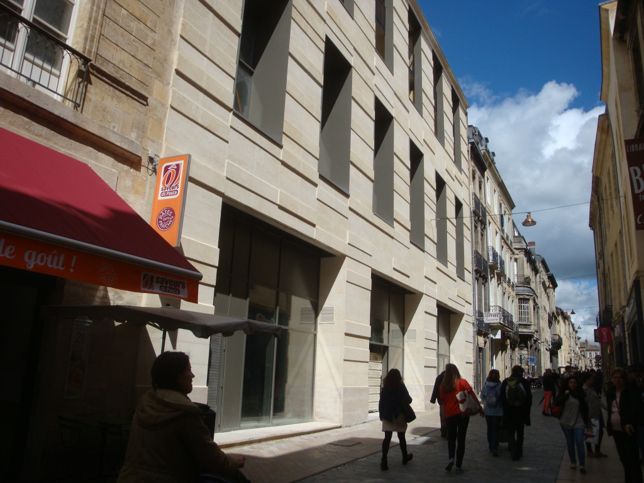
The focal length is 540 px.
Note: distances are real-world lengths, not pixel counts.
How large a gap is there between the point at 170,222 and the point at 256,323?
2.13 metres

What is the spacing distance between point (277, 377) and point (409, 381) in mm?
8463

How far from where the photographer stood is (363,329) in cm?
1434

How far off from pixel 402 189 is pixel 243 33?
8.14 meters

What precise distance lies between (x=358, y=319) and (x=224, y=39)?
302 inches

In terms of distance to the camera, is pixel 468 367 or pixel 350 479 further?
pixel 468 367

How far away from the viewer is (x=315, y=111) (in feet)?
43.7

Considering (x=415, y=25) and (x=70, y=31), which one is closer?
(x=70, y=31)

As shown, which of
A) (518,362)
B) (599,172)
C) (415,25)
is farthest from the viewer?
(518,362)

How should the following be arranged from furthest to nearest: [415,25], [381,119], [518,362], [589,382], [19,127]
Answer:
[518,362] → [415,25] → [381,119] → [589,382] → [19,127]

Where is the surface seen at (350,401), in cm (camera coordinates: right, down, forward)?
(72, 401, 1344)

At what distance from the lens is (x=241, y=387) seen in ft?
34.6

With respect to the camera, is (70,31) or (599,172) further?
(599,172)

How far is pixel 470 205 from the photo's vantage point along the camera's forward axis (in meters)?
28.6

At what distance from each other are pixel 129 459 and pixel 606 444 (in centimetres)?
1303

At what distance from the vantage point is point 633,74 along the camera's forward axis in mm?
16547

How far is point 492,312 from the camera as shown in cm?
3222

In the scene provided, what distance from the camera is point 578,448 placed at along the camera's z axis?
28.2ft

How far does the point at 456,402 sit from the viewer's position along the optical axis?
844 centimetres

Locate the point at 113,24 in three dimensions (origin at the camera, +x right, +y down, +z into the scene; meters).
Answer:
(-3.08, -3.20, 7.93)

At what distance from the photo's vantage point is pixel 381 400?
8797mm

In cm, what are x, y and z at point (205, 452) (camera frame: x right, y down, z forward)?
(-62, 112, 286)

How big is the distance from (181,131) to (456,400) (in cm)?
627
